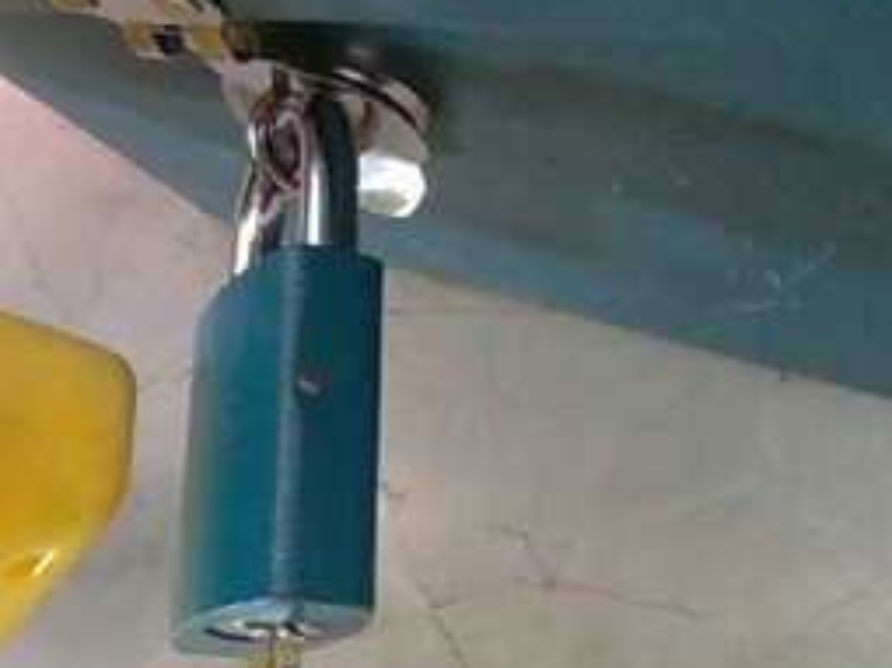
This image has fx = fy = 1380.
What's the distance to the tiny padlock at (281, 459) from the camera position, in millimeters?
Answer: ~87 millimeters
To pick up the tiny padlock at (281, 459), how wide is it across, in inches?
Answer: ~0.5 inches
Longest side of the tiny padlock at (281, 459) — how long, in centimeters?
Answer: ~3.8 centimeters
